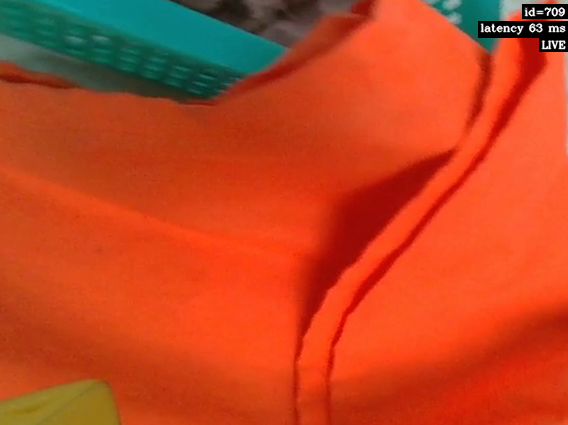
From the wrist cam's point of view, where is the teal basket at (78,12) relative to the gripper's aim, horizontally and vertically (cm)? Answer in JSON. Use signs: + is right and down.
{"right_cm": -8.4, "down_cm": -5.9}
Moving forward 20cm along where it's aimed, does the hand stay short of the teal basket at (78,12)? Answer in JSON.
{"estimate": false}
